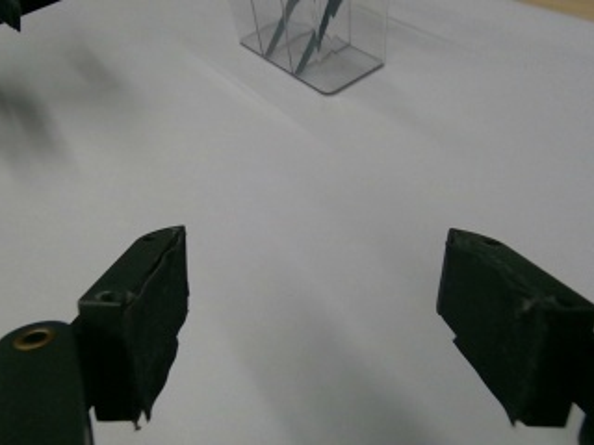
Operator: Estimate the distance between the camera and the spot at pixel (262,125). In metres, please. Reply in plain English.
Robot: The photo places the spot at pixel (262,125) at a depth of 0.280 m.
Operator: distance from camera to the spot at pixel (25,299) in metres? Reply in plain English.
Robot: Looking through the camera, the spot at pixel (25,299) is about 0.217 m away.
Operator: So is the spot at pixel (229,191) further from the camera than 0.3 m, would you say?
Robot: No.
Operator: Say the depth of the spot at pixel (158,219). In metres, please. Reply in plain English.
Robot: The z-distance from the camera to the spot at pixel (158,219) is 0.239 m.
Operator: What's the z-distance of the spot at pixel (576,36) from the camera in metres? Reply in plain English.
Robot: The depth of the spot at pixel (576,36) is 0.297 m.
